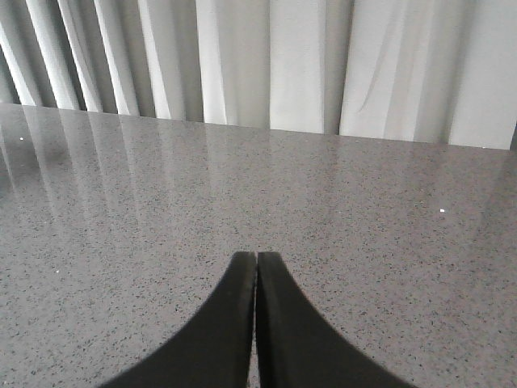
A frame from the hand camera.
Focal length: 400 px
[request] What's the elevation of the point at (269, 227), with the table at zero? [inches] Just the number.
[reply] 0.0
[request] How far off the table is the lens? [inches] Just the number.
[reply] 12.0
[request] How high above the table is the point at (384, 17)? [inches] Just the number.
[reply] 8.0
